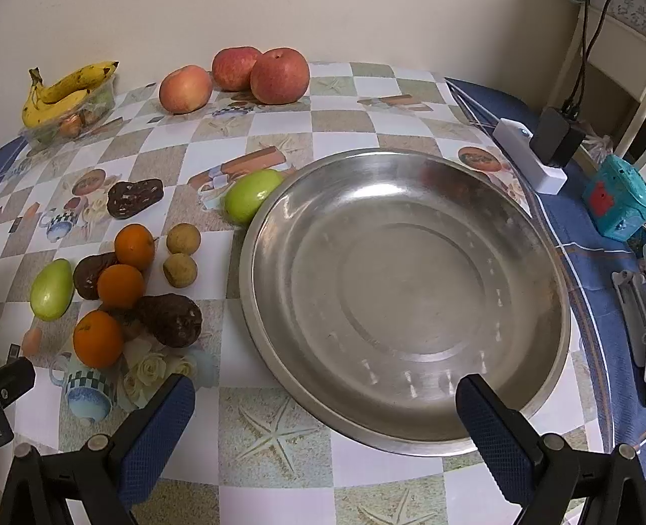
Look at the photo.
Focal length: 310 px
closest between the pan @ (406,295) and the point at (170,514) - The point at (170,514).
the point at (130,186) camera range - 9.1 in.
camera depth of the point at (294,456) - 5.8 in.
